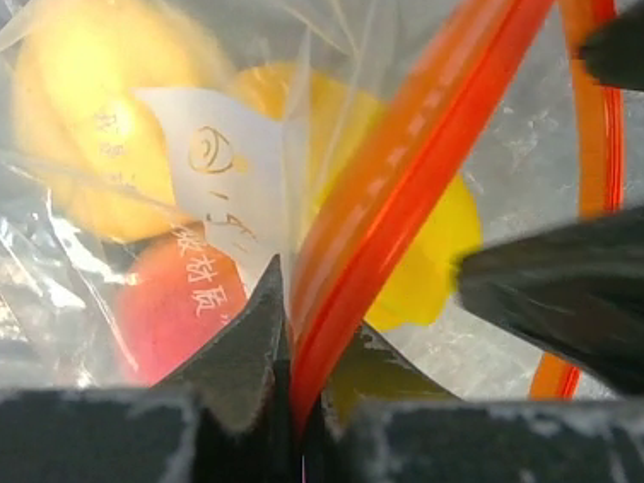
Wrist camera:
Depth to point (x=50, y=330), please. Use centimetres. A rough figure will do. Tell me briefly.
The depth is 25cm.
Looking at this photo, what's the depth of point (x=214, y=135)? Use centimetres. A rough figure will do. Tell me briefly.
Somewhere near 21cm.
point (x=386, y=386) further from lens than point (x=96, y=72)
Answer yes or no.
No.
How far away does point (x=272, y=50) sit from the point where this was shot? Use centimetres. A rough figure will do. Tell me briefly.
Point (x=272, y=50) sits about 25cm away.
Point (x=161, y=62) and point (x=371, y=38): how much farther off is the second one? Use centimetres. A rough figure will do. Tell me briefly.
4cm.
